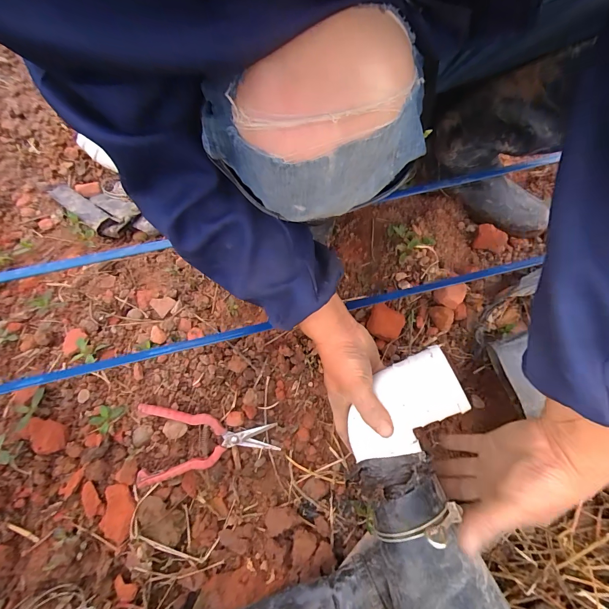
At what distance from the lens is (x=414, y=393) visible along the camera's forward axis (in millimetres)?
336

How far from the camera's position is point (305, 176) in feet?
0.63

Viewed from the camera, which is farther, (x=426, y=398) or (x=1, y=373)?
(x=1, y=373)

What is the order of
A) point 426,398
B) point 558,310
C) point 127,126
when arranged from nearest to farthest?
point 558,310 → point 127,126 → point 426,398

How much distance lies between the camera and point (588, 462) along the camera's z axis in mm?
256

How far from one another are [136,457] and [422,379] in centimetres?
38.0

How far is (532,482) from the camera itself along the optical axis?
26.3 cm

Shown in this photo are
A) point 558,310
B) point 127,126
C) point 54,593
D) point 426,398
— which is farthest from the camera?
point 54,593

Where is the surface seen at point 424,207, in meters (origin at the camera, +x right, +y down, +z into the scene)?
(0.216, -0.176, 0.597)

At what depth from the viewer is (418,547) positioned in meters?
0.30

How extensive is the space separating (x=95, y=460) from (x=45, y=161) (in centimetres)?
66.3

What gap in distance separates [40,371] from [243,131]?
1.642 ft

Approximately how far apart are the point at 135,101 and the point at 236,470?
42.9cm

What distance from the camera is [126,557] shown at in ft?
1.38

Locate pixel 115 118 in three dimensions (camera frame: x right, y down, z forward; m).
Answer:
(-0.144, -0.142, 0.253)

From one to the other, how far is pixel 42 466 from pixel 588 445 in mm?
600

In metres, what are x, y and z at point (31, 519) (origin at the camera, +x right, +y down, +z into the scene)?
(-0.356, 0.281, 0.432)

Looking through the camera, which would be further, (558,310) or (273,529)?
(273,529)

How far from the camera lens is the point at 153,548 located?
1.390 feet

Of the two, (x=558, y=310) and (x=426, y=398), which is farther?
(x=426, y=398)

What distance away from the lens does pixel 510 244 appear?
532 millimetres

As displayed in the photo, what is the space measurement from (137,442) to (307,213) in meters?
0.40

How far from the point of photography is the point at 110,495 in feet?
1.39
